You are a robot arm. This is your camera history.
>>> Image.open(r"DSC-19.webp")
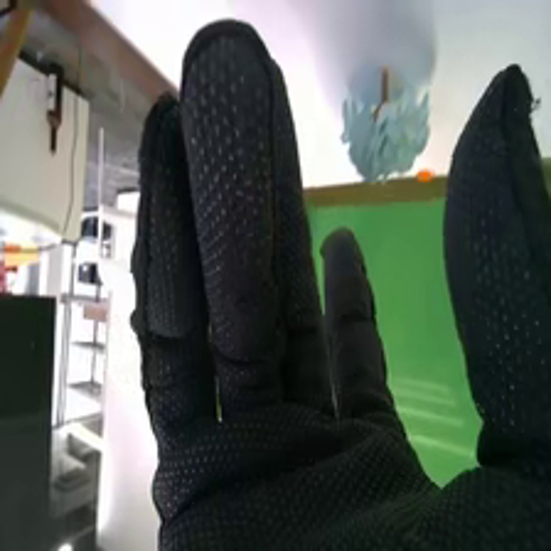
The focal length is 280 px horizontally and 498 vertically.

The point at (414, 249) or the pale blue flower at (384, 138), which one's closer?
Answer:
the pale blue flower at (384, 138)
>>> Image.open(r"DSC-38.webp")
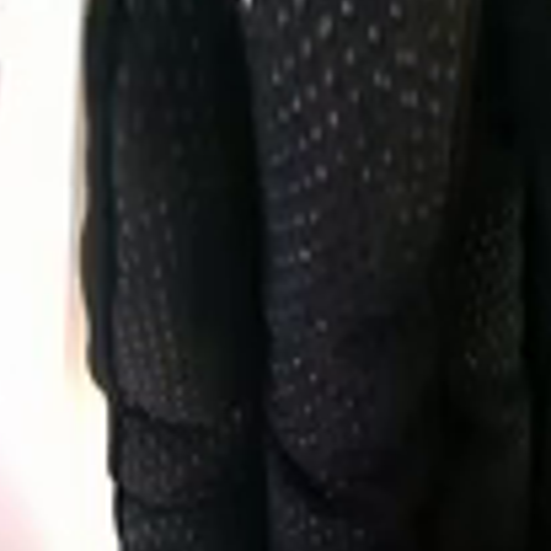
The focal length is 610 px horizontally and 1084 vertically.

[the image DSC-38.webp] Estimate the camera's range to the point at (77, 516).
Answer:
3.06 meters
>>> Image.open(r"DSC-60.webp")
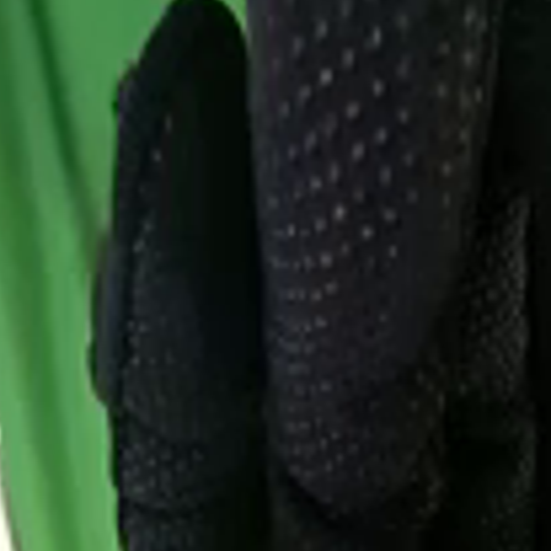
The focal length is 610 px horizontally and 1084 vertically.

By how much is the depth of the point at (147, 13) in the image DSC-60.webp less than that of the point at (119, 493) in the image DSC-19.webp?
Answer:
1.74 meters
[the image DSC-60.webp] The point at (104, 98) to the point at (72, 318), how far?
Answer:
0.26 meters
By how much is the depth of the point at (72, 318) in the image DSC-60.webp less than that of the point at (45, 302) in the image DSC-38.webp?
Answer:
1.61 meters
